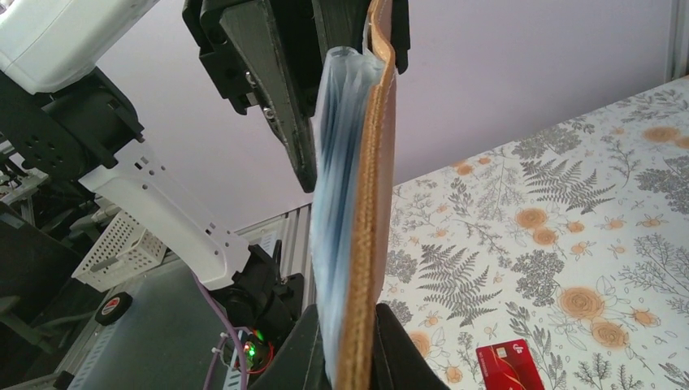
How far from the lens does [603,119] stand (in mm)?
594

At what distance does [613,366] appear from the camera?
1.081 feet

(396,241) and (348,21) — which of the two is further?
(396,241)

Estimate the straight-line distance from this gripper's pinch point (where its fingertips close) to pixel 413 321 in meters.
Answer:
0.39

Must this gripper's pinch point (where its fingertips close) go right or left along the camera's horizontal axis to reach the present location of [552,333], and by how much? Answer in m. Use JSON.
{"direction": "right", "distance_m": 0.222}

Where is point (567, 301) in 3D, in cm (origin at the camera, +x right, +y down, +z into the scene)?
(25.2, 11.7, 39.3)

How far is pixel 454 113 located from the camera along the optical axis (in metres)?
0.67

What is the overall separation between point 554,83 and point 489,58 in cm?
13.7

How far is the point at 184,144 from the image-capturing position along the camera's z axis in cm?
70.5

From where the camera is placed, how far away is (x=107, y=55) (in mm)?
603

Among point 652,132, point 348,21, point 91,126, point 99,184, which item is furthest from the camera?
point 652,132

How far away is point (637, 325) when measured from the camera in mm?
346

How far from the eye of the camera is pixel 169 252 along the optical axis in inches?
35.94

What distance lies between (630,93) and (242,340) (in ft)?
2.65

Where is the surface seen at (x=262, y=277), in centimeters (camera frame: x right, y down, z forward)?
(-11.3, 10.6, 46.8)

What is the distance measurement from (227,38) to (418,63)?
520 millimetres

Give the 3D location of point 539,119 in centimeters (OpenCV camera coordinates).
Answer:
(37.8, -15.3, 67.5)

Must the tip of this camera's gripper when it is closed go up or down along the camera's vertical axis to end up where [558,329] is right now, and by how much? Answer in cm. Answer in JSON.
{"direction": "down", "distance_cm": 10.8}

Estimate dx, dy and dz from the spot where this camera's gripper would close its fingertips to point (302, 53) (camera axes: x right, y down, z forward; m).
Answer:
(-0.019, -0.092, 0.045)

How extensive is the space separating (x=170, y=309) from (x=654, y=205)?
827 millimetres

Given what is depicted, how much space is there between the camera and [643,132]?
1.754 feet

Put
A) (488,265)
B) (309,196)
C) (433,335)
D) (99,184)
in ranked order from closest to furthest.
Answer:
(99,184), (433,335), (488,265), (309,196)

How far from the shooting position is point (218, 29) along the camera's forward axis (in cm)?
14.9

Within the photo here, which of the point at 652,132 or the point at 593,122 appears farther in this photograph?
the point at 593,122

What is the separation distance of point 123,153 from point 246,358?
12.52 inches

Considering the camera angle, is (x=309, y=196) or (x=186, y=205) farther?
(x=309, y=196)

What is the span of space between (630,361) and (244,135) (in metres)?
0.66
